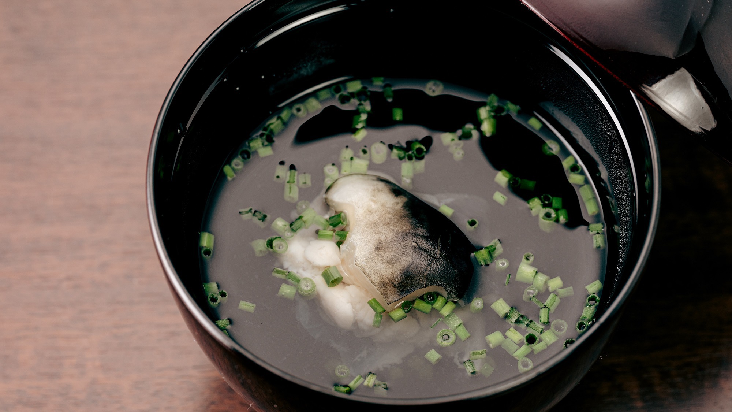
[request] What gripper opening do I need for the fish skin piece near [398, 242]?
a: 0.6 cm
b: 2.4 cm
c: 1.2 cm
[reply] b
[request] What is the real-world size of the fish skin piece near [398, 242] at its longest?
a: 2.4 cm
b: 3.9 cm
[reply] b
